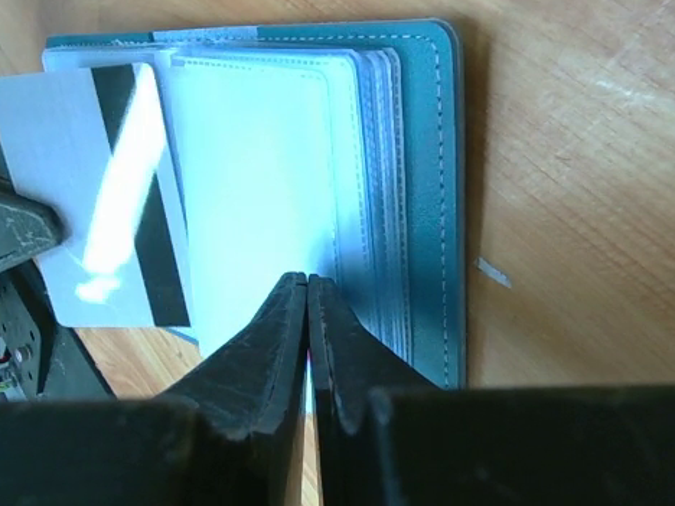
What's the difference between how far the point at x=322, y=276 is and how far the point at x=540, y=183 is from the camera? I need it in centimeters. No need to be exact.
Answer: 3
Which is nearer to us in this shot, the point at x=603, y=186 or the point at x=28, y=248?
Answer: point at x=603, y=186
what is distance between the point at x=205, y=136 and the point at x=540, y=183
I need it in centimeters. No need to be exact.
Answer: 8
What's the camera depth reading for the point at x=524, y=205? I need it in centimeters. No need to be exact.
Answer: 12
